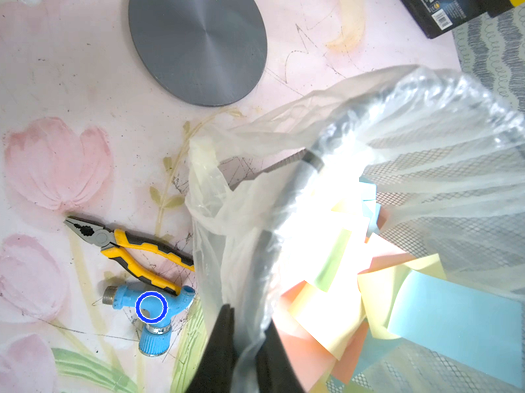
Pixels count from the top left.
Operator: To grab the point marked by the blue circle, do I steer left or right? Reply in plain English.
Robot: Left, judging by the image.
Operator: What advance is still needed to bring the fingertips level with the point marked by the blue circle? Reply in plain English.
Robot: About 12.9 cm along the axis.
